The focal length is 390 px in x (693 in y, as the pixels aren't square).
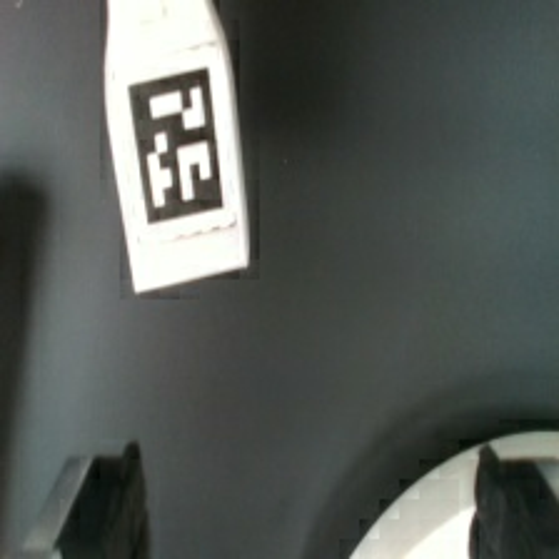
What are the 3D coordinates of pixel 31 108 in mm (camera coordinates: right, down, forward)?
(-86, -32, 135)

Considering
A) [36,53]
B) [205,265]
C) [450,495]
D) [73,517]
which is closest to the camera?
[73,517]

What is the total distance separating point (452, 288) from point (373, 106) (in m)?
0.051

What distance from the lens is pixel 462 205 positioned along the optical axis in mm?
145

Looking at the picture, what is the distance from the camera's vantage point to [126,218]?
10.1 centimetres

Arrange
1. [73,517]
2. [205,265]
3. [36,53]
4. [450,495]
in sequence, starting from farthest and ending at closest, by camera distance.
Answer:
[450,495] > [36,53] > [205,265] > [73,517]

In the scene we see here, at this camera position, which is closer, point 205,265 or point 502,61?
point 205,265

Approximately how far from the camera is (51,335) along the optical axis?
0.151 meters

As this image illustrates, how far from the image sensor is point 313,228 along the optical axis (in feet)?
0.477

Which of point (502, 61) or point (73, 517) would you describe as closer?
point (73, 517)

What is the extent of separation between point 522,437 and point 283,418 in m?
0.097

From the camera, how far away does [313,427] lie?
16.1cm

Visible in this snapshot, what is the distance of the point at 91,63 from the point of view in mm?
133

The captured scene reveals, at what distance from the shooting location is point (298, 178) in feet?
0.465

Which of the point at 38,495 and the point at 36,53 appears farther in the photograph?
the point at 38,495

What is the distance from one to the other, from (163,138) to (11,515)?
0.133m

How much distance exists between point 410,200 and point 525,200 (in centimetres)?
4.2

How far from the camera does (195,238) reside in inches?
3.99

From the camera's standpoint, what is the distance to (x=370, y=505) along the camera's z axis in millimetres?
169

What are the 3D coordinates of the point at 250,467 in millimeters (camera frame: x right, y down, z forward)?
(-14, 45, 164)

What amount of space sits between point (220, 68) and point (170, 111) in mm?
14

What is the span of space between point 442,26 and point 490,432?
95 mm

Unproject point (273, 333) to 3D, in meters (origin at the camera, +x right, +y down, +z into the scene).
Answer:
(-0.004, 0.013, 0.153)
